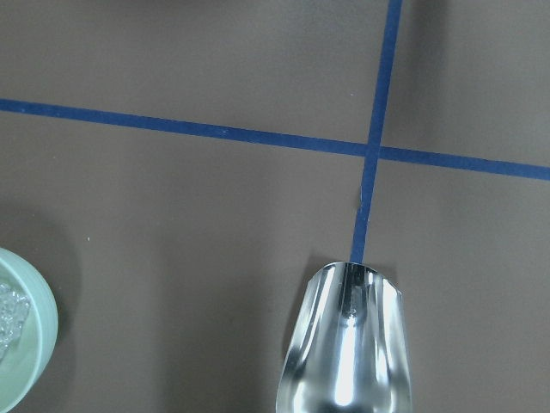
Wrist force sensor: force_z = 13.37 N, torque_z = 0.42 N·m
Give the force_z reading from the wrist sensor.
13.37 N
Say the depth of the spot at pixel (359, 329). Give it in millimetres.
297 mm
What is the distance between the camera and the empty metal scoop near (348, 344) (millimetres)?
295 mm
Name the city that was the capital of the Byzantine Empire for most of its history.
Constantinople was the capital of the Byzantine Empire for most of its history.
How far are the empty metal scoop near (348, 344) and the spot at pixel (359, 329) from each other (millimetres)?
14 mm
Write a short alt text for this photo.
Metal scoop and pale green bowl over grey tiles
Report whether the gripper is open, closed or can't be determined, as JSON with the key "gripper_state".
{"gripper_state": "can't be determined"}
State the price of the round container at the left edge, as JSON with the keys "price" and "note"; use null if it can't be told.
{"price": null, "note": "The price can't be told from the photo."}
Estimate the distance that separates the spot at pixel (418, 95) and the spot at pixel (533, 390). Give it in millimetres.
251 mm
